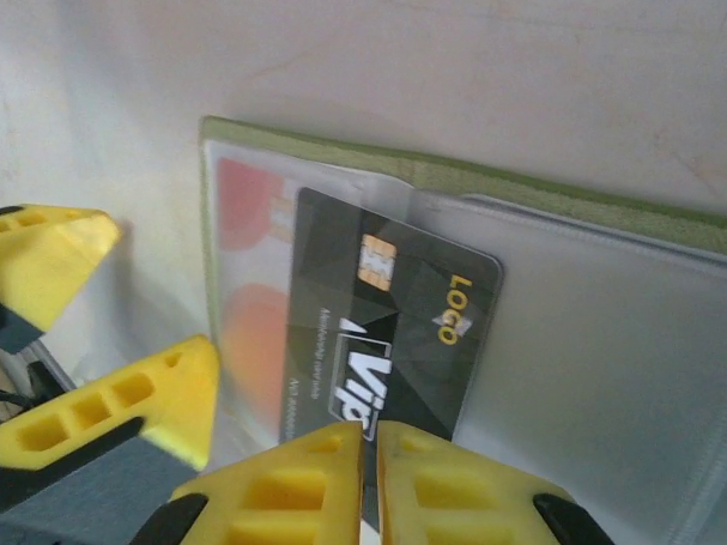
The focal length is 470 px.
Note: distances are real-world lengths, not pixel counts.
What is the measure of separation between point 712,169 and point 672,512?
0.064 metres

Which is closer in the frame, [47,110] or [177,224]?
[177,224]

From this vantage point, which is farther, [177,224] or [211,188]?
[177,224]

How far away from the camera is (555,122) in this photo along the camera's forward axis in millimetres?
86

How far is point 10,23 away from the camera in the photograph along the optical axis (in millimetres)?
260

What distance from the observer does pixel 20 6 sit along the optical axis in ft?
0.797

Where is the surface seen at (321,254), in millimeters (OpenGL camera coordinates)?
(-12, 5, -131)

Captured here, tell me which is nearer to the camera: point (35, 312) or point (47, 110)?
point (35, 312)

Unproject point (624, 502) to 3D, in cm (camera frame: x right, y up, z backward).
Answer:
(5.3, -4.6, -9.4)

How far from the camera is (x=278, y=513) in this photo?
60 millimetres

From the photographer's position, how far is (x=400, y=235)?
11.2 centimetres

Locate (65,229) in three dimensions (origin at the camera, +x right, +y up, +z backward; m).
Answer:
(-0.129, 0.019, -0.201)

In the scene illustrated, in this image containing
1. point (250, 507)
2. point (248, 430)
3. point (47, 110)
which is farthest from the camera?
point (47, 110)

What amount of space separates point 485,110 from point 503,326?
4.5 cm

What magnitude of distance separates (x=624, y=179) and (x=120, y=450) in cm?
13.3

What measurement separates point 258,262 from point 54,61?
0.579 feet

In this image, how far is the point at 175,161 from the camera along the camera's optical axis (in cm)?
17.8

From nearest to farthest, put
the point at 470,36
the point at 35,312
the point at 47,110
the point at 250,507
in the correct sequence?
the point at 250,507
the point at 470,36
the point at 35,312
the point at 47,110

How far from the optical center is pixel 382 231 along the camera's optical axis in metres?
0.115

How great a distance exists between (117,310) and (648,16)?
0.265 meters

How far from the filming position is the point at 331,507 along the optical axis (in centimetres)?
6.2

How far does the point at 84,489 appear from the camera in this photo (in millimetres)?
120

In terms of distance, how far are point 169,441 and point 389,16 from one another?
0.411 ft
